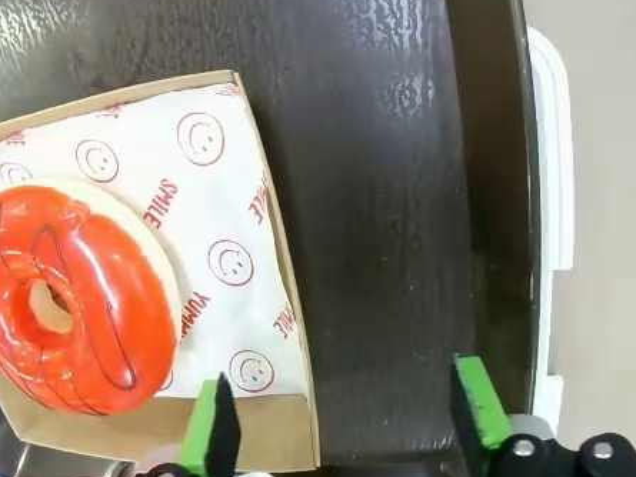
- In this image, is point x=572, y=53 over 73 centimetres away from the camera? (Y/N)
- N
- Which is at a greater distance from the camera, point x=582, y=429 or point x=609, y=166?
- Point x=582, y=429
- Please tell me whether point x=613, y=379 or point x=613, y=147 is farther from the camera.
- Point x=613, y=379
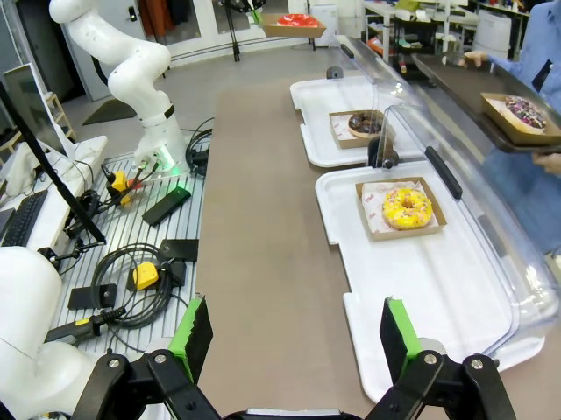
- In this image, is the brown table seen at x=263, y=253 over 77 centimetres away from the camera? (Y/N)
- N
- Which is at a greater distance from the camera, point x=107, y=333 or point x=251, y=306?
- Point x=107, y=333
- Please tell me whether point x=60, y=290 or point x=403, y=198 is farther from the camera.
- Point x=403, y=198
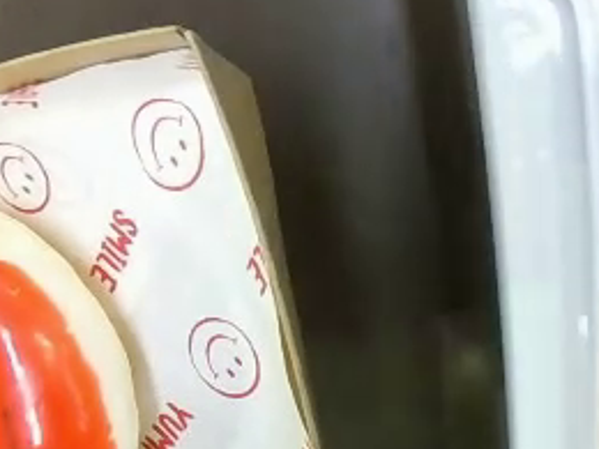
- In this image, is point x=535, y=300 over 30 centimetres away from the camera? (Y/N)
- Y
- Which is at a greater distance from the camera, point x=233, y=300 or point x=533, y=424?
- Point x=533, y=424
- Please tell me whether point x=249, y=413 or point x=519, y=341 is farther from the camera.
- Point x=519, y=341
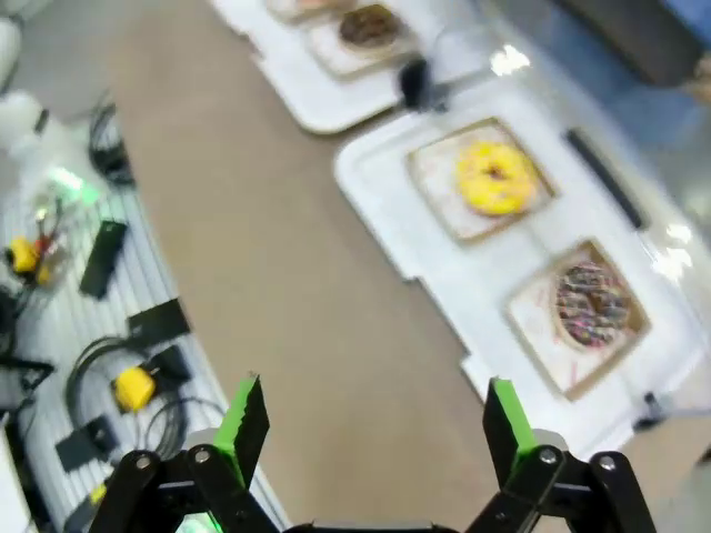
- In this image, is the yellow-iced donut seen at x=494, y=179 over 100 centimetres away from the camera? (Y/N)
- N
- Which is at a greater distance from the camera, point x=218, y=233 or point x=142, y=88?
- Point x=142, y=88
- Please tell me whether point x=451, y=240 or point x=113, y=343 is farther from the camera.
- Point x=113, y=343
